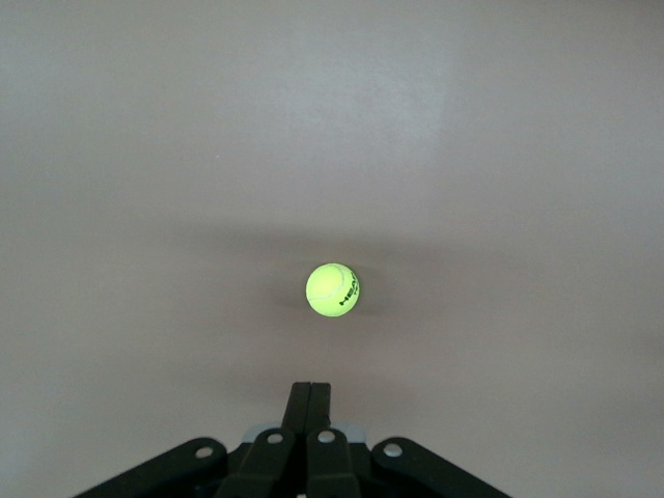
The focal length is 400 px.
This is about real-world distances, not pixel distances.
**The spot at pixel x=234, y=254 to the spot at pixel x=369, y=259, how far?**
Approx. 6.9 inches

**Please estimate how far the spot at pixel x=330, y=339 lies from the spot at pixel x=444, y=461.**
Approx. 17.7 inches

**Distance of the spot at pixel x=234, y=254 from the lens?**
Approx. 20.7 inches

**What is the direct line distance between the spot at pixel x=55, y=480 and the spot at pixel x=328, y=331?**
Approx. 19.4 inches

